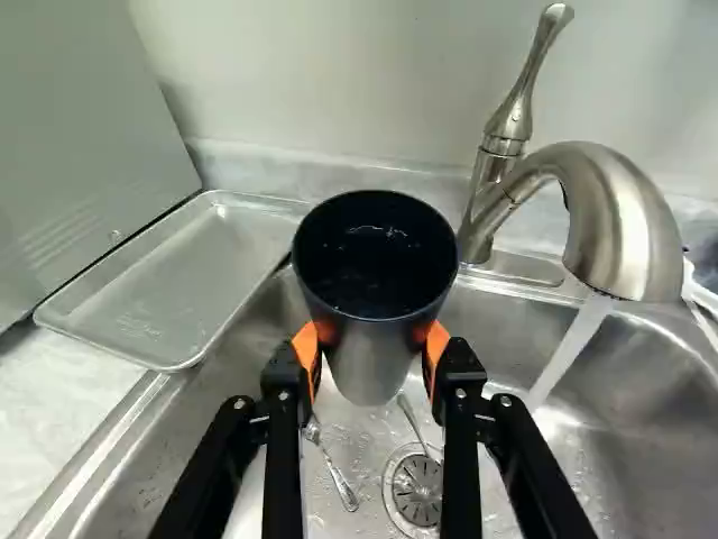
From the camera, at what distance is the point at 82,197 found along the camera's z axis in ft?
1.066

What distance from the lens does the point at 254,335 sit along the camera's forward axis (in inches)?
14.06

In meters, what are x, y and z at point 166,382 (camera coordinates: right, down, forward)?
(-0.203, 0.102, 0.269)

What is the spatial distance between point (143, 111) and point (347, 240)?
1.444ft

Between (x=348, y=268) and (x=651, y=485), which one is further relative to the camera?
(x=651, y=485)

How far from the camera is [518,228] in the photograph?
42.2 centimetres

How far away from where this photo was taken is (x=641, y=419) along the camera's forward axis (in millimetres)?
347

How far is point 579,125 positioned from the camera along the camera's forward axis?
340mm

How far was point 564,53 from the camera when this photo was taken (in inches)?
11.77

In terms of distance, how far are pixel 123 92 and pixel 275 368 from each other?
0.453 meters

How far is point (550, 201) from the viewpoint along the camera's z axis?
38.8cm

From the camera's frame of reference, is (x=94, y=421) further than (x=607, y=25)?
No

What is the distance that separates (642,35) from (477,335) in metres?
0.398

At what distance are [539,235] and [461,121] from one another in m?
0.210

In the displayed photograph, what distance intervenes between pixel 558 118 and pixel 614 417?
42.4 cm

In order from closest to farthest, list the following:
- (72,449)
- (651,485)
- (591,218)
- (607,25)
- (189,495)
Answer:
(189,495), (591,218), (72,449), (607,25), (651,485)

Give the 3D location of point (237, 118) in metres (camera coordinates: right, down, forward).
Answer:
(-0.219, -0.272, 0.448)

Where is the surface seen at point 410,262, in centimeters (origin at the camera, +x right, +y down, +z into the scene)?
(2.2, -1.0, 14.2)

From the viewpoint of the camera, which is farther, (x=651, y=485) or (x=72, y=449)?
(x=651, y=485)

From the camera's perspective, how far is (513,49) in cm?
30.9

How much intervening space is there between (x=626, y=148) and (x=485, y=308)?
27.6cm

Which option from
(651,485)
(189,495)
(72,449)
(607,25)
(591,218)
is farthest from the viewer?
(651,485)

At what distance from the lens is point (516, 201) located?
253mm
